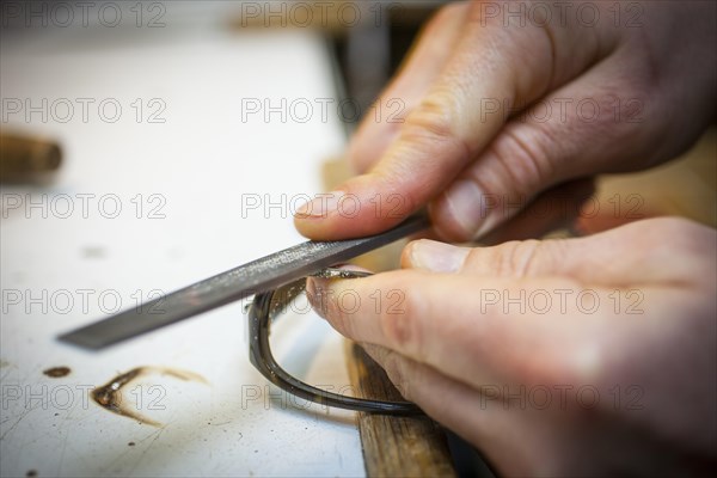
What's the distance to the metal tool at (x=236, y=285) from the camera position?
approx. 236 mm
